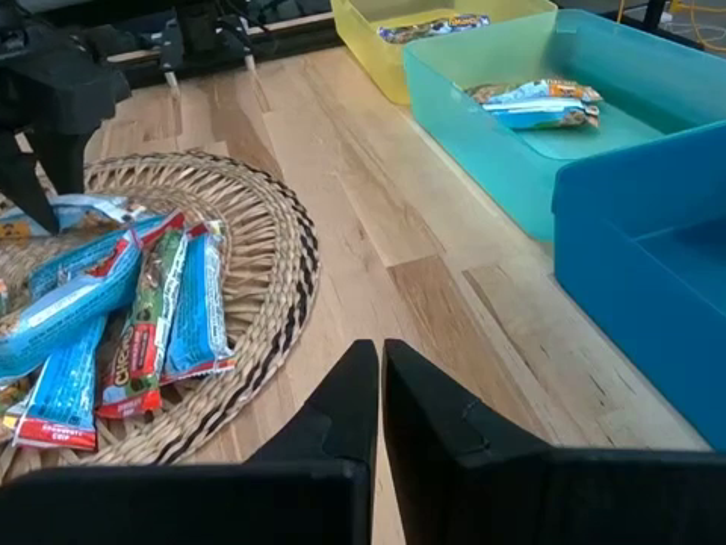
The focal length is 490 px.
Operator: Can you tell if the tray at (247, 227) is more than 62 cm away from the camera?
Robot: nope
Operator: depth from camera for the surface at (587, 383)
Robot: 26.5 cm
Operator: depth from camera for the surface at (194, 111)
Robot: 56.6 cm
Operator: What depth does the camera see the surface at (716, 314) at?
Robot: 19.8 cm
